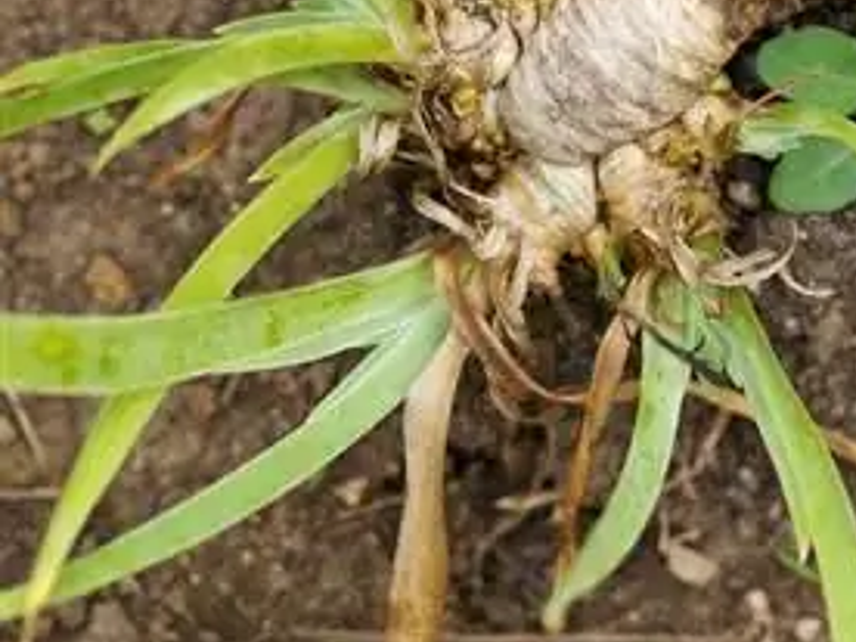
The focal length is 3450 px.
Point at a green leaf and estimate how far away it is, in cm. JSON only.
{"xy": [631, 482], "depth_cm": 67.0}
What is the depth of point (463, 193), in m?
0.687
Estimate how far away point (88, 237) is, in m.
0.747
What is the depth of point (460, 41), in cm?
68.1
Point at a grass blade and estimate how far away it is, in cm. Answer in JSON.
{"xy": [190, 286], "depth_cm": 64.2}
